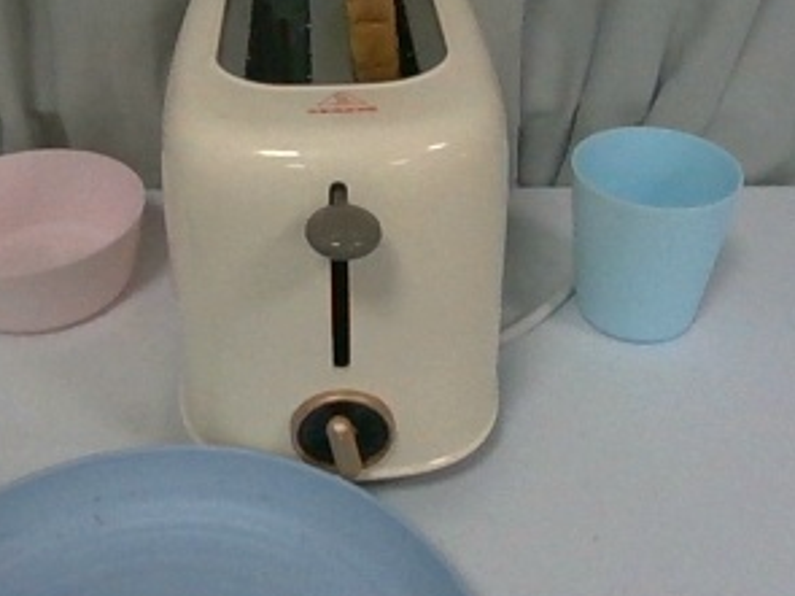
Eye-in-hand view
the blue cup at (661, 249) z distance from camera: 47.5 centimetres
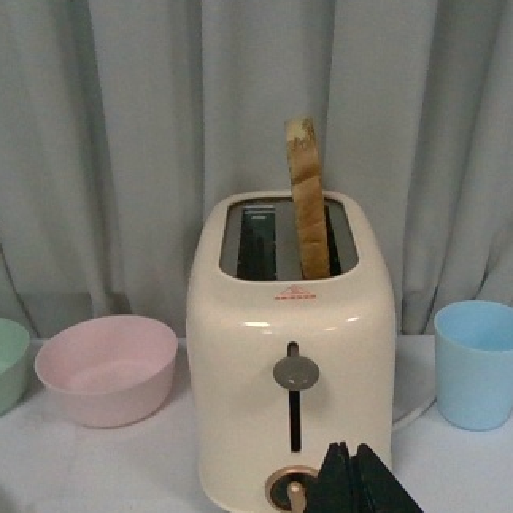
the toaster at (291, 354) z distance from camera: 34.0 centimetres
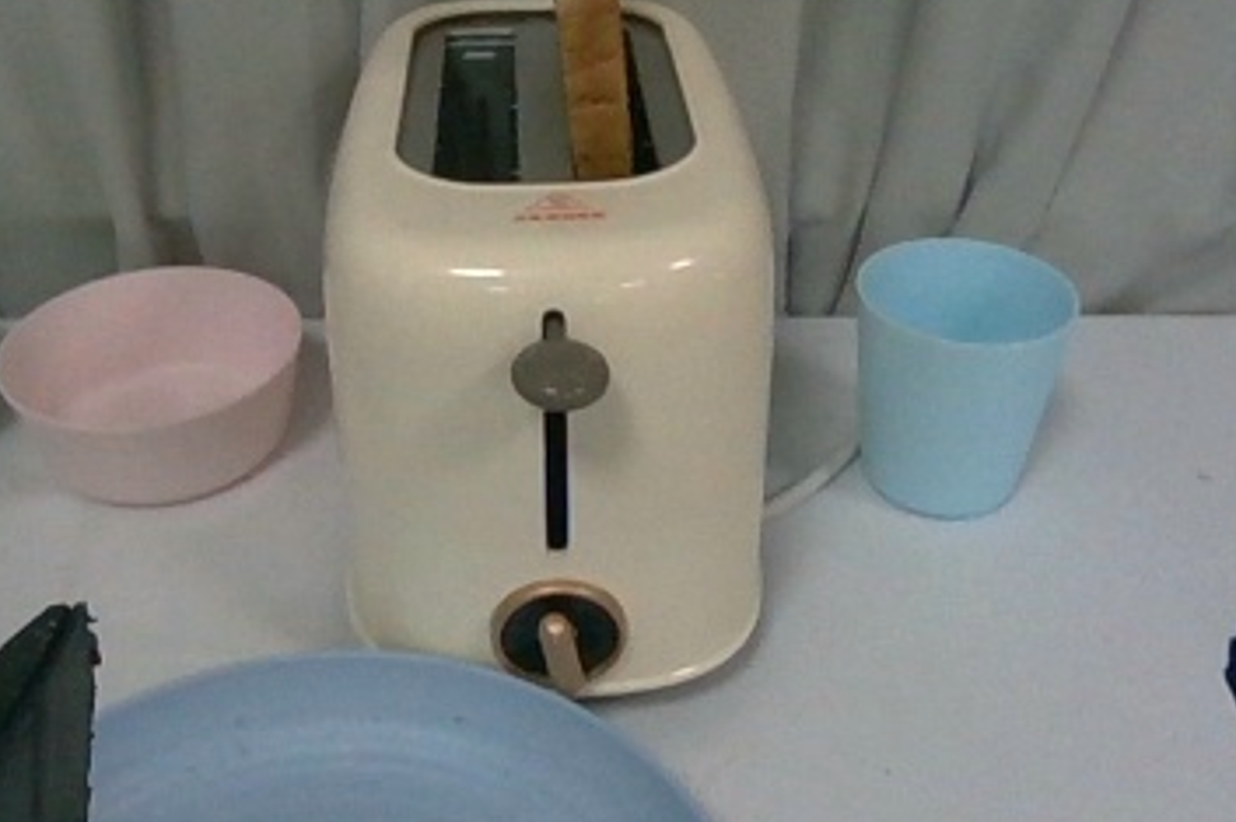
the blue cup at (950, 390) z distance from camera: 47.7 centimetres
